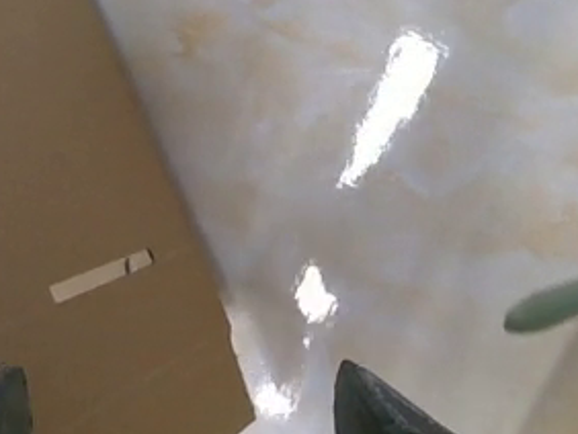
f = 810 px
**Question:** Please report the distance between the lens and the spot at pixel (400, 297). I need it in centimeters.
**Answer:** It's 22.0 cm away.

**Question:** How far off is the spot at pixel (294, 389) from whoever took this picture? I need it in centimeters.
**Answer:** 23.3 cm or so.

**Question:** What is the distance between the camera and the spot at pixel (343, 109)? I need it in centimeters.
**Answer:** Somewhere near 21.7 cm.

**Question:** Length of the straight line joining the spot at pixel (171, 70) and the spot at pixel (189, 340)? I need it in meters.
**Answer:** Around 0.077 m, point to point.

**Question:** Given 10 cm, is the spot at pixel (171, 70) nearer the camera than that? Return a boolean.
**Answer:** False

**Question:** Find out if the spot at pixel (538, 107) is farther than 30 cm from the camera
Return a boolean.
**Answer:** False

